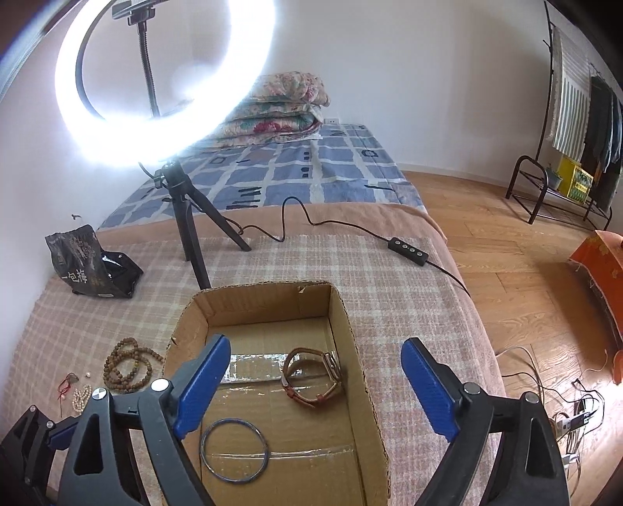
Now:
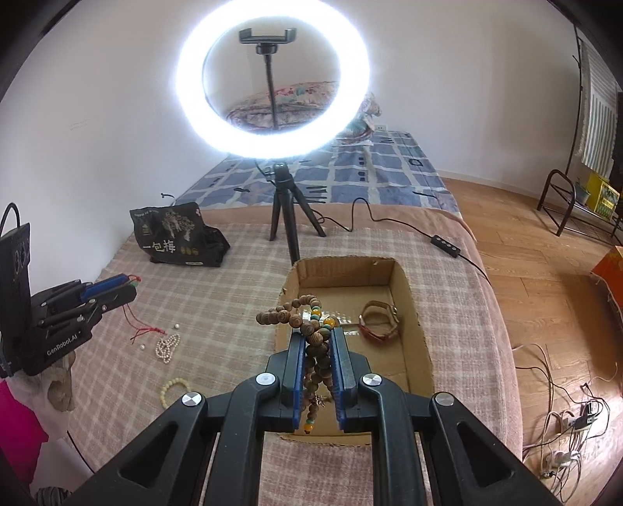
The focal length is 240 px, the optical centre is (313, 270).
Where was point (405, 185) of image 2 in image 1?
[355, 179]
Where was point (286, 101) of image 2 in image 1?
hidden
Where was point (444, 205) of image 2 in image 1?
[403, 199]
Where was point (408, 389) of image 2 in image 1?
[358, 470]
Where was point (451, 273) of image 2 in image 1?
[417, 288]
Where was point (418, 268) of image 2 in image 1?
[371, 286]
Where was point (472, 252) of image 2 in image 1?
[443, 256]
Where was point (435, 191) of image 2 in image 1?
[393, 183]
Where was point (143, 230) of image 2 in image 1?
[58, 258]
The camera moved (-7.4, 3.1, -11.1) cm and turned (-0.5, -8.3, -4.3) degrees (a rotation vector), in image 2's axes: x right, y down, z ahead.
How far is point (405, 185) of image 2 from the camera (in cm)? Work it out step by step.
Same point in image 1: (355, 179)
Lens distortion: too large to triangulate
Depth ≈ 70.8 cm
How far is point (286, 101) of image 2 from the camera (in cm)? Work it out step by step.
Same point in image 1: hidden, so can't triangulate
Depth ≈ 88.6 cm
